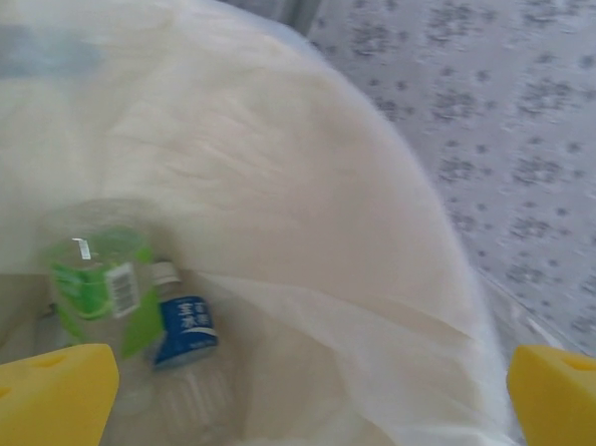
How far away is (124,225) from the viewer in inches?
10.68

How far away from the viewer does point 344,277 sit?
20.8 centimetres

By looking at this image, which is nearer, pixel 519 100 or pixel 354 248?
pixel 354 248

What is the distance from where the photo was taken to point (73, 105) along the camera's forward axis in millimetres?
188

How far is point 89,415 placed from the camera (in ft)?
0.28

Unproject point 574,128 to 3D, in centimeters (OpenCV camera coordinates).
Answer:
(26.9, -9.2, 37.3)

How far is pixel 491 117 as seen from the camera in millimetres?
410

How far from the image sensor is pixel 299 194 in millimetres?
215

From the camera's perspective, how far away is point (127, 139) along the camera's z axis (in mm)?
224

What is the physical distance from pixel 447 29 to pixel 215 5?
294 millimetres

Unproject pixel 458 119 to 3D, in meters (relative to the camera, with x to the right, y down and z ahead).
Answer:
(0.179, -0.115, 0.433)

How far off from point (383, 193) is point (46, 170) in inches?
7.18

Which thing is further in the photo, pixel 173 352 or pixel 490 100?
pixel 490 100

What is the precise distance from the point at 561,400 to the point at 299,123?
5.86 inches

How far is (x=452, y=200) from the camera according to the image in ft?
1.68

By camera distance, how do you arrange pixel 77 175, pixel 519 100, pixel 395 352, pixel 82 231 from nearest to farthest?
pixel 395 352 < pixel 77 175 < pixel 82 231 < pixel 519 100

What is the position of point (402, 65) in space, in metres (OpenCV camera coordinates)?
(0.115, -0.172, 0.425)

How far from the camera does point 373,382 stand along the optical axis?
0.15 metres

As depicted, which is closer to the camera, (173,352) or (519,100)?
(173,352)

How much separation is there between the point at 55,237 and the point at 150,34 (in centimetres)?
14.8

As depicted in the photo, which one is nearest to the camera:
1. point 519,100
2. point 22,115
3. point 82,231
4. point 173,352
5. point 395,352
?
point 395,352

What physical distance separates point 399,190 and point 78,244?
0.20 m

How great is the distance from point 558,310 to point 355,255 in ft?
1.61
